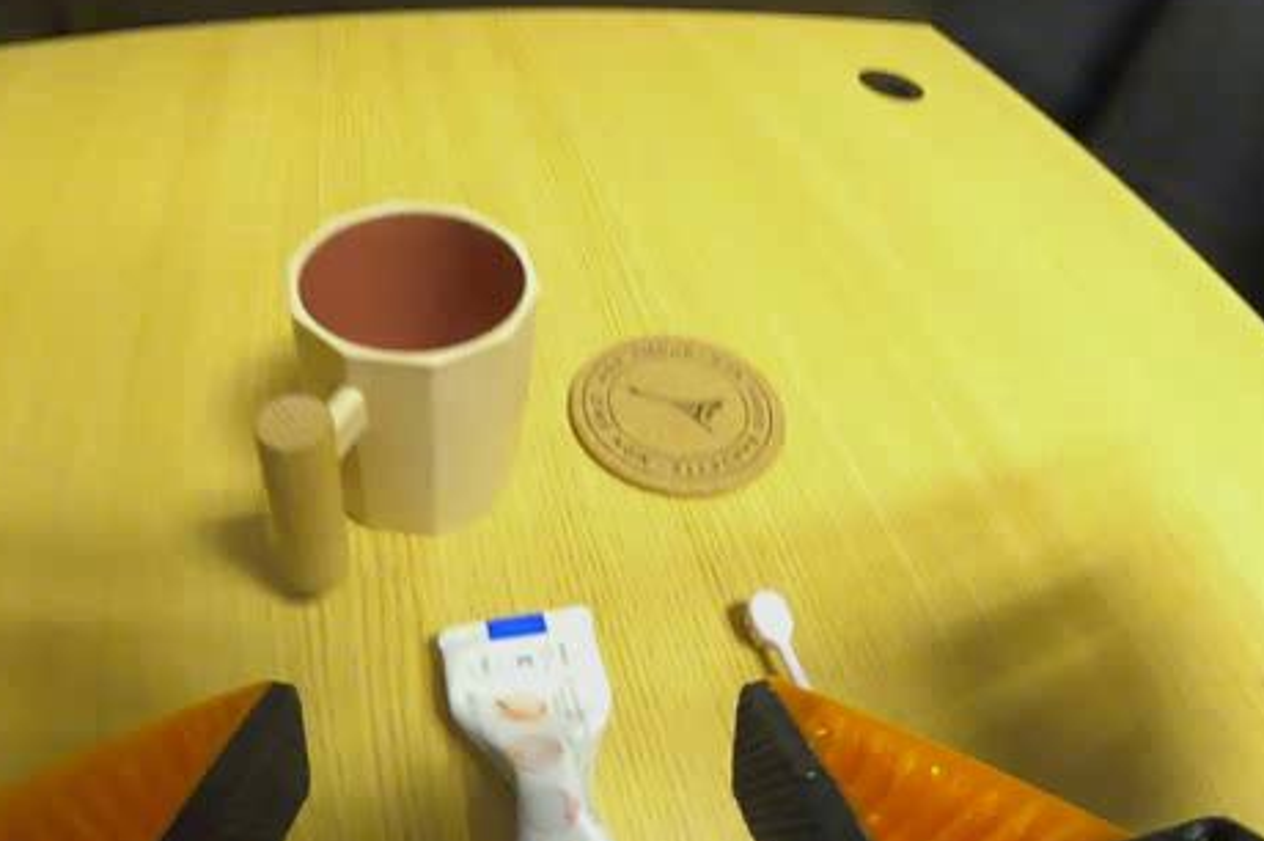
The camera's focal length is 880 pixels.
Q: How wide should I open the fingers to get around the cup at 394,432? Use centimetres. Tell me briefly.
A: The cup at 394,432 is approximately 7.0 centimetres in width.
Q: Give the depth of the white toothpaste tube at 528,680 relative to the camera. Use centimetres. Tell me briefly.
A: The white toothpaste tube at 528,680 appears at a camera distance of 25.3 centimetres.
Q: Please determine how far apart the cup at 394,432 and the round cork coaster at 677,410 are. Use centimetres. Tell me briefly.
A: The cup at 394,432 and the round cork coaster at 677,410 are 14.0 centimetres apart.
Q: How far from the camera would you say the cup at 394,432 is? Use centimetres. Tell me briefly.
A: The range from the camera to the cup at 394,432 is 26.4 centimetres.
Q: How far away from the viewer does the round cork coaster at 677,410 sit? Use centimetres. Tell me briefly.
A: The distance between the lens and the round cork coaster at 677,410 is 35.8 centimetres.
